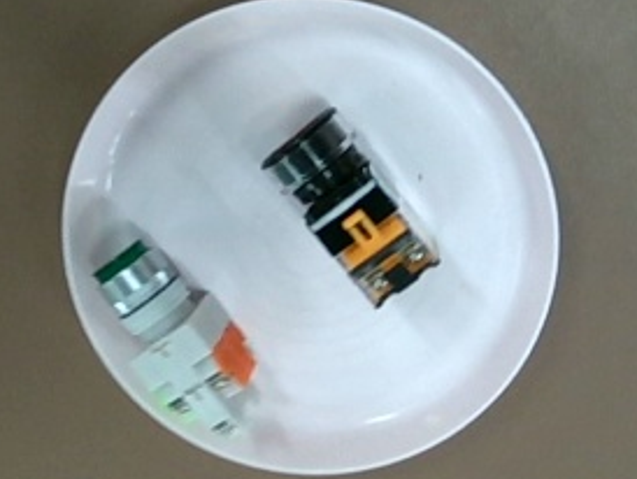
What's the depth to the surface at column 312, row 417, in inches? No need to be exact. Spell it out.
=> Fourteen inches.
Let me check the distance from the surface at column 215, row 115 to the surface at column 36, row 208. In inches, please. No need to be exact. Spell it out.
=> Three inches.
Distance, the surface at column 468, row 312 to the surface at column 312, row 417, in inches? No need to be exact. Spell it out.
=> Three inches.
